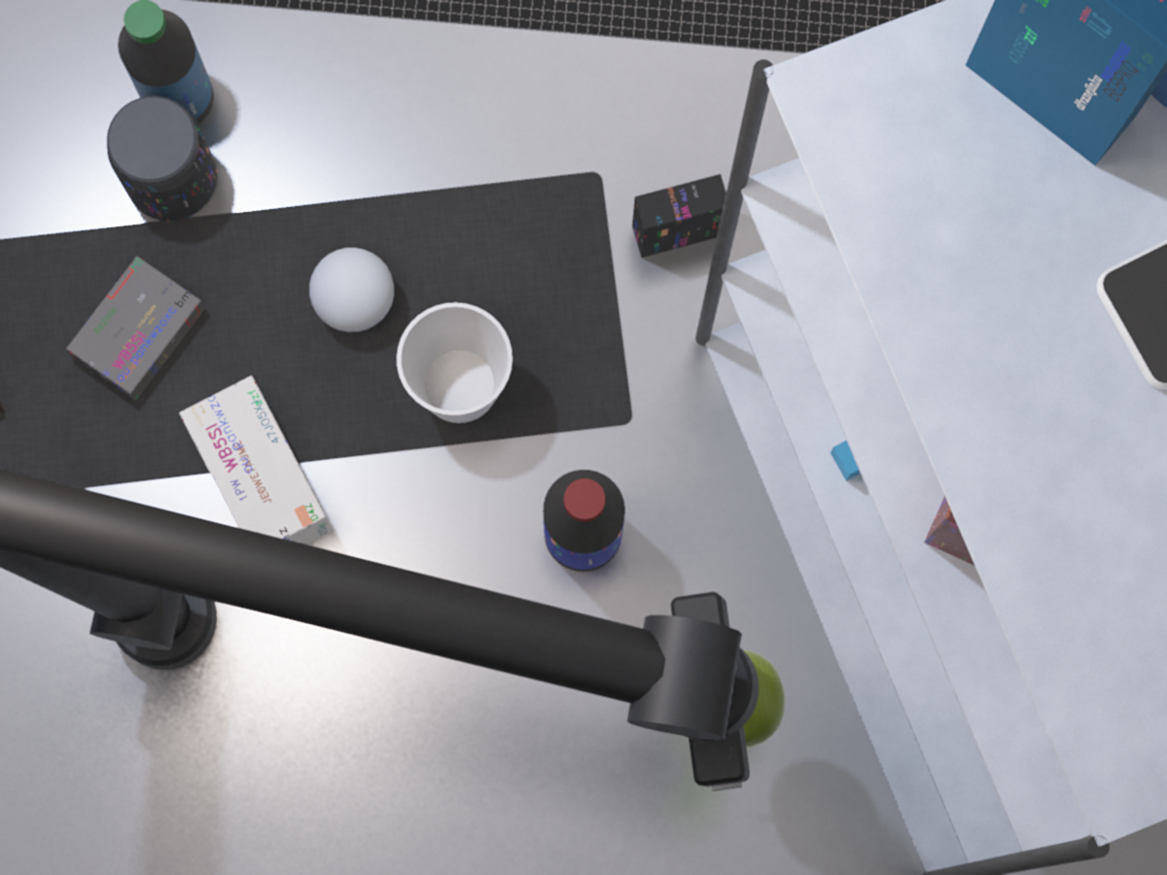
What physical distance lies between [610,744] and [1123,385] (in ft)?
2.327

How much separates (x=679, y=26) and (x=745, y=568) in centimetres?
91.1

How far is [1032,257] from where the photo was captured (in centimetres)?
140.5

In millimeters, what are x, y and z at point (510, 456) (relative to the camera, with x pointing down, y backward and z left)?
(15, -2033, 59)

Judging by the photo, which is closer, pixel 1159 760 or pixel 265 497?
pixel 1159 760

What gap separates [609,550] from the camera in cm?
195.3

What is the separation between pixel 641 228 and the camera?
200.4 cm

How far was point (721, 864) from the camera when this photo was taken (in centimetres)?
197.1

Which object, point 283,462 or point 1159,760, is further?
point 283,462

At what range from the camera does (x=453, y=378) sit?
2039 mm

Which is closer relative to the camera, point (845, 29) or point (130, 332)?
point (130, 332)

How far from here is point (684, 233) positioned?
6.655 ft

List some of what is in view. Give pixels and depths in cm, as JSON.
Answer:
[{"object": "cup", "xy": [454, 361], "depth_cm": 204.2}]

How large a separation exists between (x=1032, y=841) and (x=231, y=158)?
0.903m

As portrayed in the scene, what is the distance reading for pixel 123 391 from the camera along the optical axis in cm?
202.6

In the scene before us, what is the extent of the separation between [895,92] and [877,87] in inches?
0.40

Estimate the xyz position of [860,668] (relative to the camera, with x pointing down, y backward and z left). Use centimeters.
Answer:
(18.1, -199.6, -21.7)

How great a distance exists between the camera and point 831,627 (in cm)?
200.2
